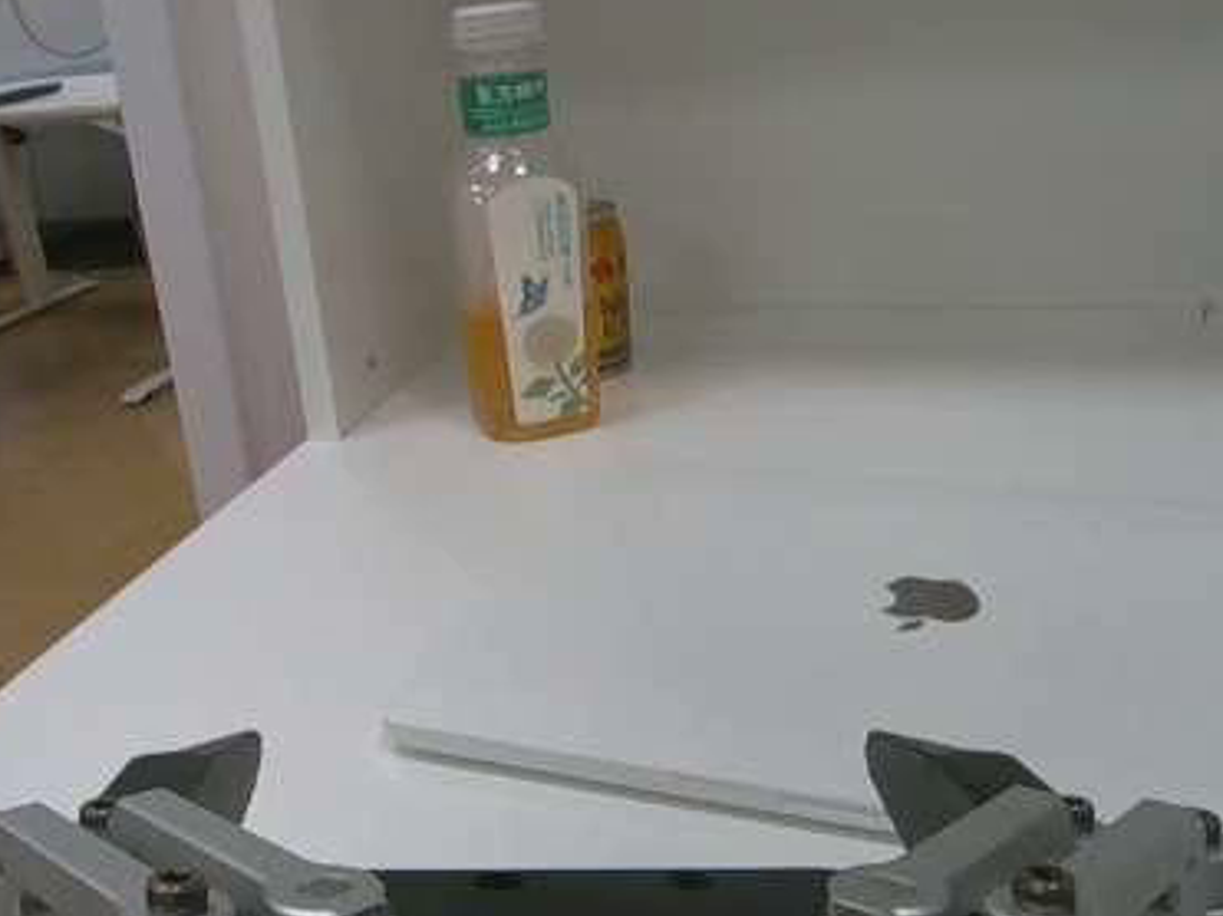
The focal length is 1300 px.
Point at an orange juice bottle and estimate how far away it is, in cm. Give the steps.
Pixel: (519, 202)
Opposite edges: (504, 6), (538, 436)
Size in the image = sqrt((538 - 504)^2 + (436 - 6)^2) = 431 px
True size: about 20.0 cm
Depth = focal length * true size / size in the image = 1300 * 20.0 / 431 = 60.3 cm
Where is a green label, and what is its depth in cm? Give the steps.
Pixel: (499, 103)
Opposite edges: (463, 109), (545, 100)
Size in the image = sqrt((545 - 463)^2 + (109 - 100)^2) = 82 px
True size: about 3.8 cm
Depth = focal length * true size / size in the image = 1300 * 3.8 / 82 = 60.2 cm
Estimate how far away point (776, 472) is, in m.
0.542
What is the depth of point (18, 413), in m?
3.262
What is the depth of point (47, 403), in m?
3.293
